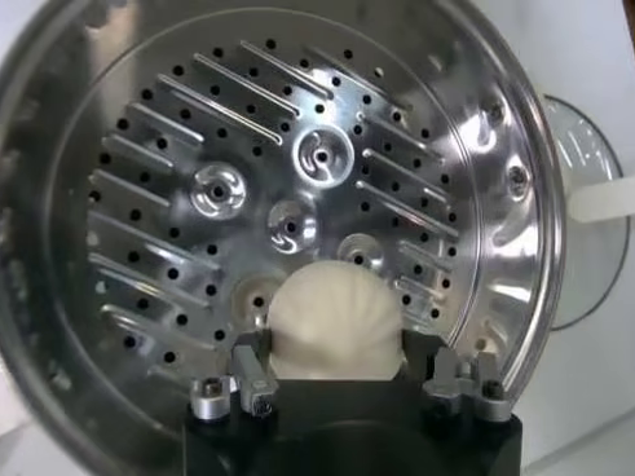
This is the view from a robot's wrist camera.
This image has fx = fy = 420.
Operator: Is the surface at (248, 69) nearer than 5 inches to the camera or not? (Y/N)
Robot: N
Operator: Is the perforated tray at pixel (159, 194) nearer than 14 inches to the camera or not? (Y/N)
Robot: Y
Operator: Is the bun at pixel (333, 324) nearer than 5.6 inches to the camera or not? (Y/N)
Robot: N
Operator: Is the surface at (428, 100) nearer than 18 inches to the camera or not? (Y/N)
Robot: Y
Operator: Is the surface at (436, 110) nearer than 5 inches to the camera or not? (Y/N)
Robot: N
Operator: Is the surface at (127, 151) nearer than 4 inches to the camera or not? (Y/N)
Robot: N
